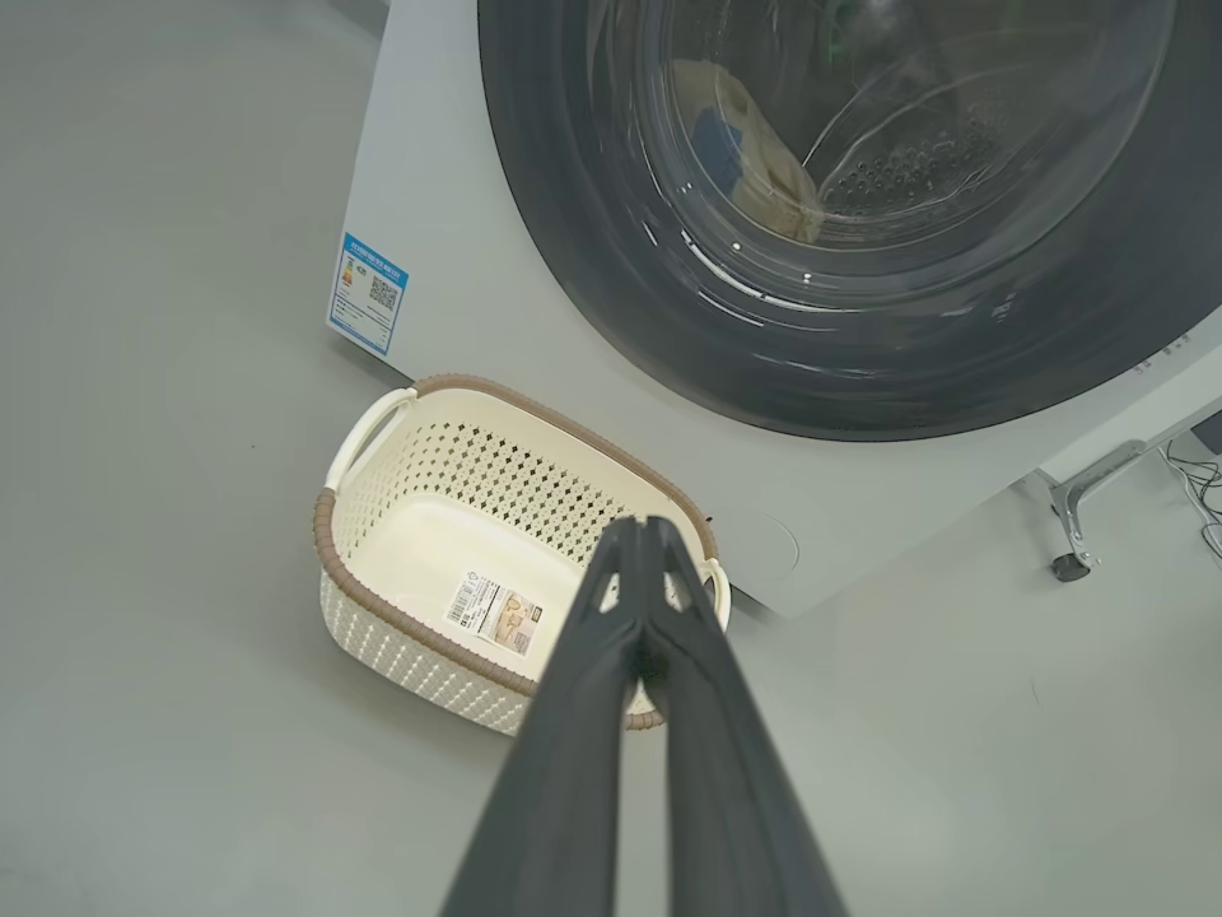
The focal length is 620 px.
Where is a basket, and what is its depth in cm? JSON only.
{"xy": [471, 498], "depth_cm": 59.6}
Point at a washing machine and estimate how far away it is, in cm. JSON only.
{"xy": [941, 208], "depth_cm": 44.1}
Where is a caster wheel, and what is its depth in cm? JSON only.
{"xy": [1072, 571], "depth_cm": 112.5}
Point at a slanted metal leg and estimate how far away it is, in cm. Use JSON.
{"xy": [1072, 492], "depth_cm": 120.2}
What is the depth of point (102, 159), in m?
0.659
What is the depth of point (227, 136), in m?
0.779
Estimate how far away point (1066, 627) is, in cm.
104.5
